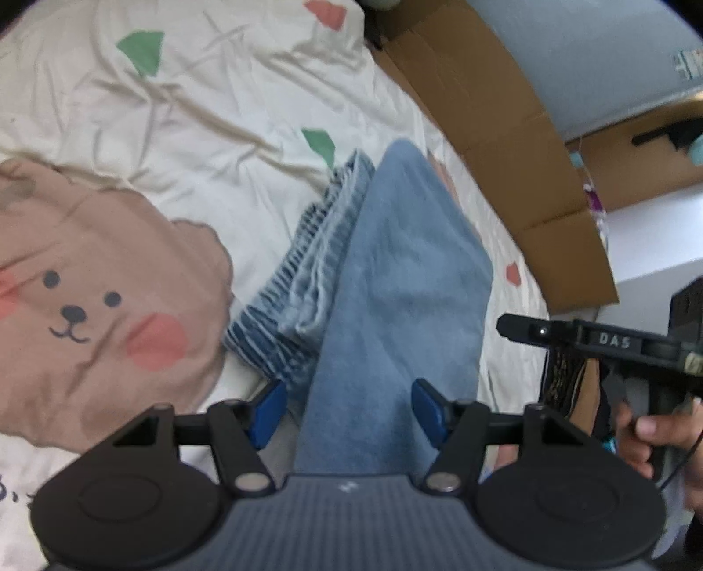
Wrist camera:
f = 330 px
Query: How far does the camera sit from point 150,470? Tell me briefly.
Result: Point 150,470 is at a depth of 51 millimeters.
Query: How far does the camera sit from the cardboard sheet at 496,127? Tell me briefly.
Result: The cardboard sheet at 496,127 is at a depth of 510 millimeters.
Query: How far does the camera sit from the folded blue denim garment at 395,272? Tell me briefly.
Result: The folded blue denim garment at 395,272 is at a depth of 191 millimeters.
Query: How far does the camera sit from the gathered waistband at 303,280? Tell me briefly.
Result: The gathered waistband at 303,280 is at a depth of 175 millimeters.
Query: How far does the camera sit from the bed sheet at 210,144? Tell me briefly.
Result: The bed sheet at 210,144 is at a depth of 198 millimeters.
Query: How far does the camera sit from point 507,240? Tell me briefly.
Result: Point 507,240 is at a depth of 552 millimeters.
